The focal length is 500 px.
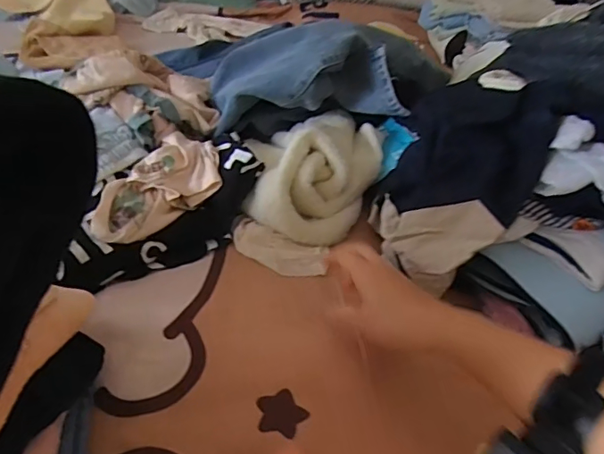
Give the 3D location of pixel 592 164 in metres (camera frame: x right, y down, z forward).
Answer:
(0.285, -0.061, 0.488)

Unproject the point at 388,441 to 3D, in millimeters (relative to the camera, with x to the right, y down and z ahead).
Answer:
(71, 176, 408)

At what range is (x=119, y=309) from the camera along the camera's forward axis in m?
0.486

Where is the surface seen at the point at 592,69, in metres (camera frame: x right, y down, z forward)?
(0.333, -0.180, 0.570)

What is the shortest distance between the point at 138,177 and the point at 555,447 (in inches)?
18.81

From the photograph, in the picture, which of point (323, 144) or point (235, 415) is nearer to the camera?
point (235, 415)

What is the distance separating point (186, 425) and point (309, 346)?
13.3 centimetres

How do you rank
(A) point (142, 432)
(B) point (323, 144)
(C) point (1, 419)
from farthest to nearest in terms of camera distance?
(B) point (323, 144)
(A) point (142, 432)
(C) point (1, 419)

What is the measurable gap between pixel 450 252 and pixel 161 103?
1.369 ft

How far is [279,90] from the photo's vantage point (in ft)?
2.157

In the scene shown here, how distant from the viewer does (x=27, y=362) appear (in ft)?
1.091

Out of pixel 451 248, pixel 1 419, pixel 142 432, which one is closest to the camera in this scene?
pixel 1 419

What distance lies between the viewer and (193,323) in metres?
0.487

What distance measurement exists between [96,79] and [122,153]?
0.119 metres

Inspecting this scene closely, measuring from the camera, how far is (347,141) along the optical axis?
71.1cm

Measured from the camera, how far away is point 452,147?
532 mm

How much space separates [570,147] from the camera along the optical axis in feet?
1.625

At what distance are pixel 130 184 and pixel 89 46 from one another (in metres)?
0.639

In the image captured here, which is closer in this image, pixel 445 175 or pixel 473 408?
pixel 473 408

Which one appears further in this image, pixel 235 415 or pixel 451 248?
pixel 451 248

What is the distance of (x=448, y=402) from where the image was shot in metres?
0.429

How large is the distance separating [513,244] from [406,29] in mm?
989

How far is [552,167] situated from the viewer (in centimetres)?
51.4
